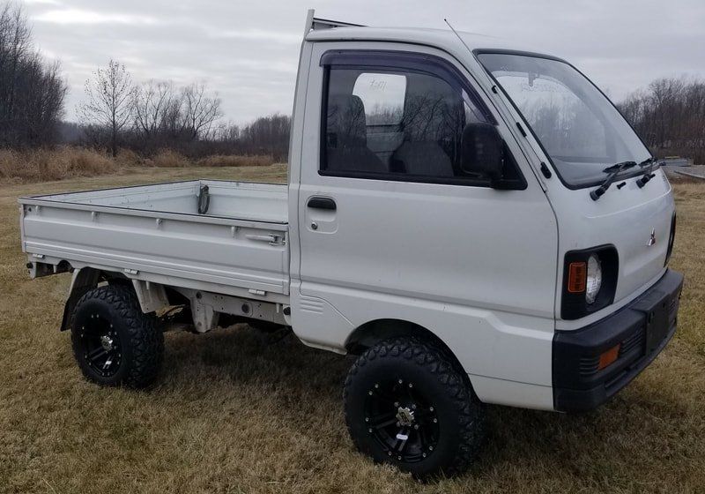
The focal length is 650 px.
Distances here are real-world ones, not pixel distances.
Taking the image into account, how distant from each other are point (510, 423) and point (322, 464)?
1.20m

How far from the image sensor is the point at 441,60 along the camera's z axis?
3.14m

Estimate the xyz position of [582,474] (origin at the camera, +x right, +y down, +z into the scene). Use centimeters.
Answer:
(123, 121, 348)

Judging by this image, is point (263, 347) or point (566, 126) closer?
point (566, 126)

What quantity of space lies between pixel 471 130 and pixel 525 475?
187cm

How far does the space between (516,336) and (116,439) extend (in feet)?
8.15

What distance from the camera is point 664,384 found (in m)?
4.50

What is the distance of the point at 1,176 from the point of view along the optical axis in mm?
23391

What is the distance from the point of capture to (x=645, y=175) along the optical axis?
3434 mm

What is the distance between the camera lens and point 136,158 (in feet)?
111

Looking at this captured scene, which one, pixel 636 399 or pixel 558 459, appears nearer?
pixel 558 459

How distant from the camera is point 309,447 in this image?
12.4ft

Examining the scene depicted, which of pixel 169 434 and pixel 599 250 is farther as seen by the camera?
pixel 169 434

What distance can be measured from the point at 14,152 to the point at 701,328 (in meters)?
30.0

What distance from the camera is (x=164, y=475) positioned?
352 centimetres

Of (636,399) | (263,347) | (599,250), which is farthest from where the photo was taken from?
(263,347)

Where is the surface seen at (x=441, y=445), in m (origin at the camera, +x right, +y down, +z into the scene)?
(0.45, 1.00, 3.29)

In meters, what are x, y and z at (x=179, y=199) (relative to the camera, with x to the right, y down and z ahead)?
(-1.60, -0.43, 6.00)

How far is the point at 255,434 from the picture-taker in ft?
12.9

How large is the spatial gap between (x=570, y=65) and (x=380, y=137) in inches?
60.1

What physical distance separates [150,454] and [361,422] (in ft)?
4.10

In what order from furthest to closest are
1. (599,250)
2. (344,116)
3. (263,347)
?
(263,347) → (344,116) → (599,250)

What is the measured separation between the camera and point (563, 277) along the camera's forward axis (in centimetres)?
283
